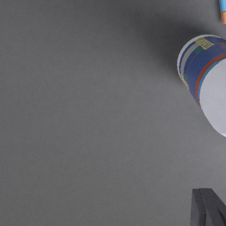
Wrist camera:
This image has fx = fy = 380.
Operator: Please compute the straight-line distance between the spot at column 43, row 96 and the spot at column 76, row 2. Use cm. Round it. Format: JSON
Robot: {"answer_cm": 12}
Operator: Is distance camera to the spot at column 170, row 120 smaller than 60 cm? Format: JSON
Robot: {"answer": true}
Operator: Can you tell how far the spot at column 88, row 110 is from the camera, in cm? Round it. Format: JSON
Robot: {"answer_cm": 48}
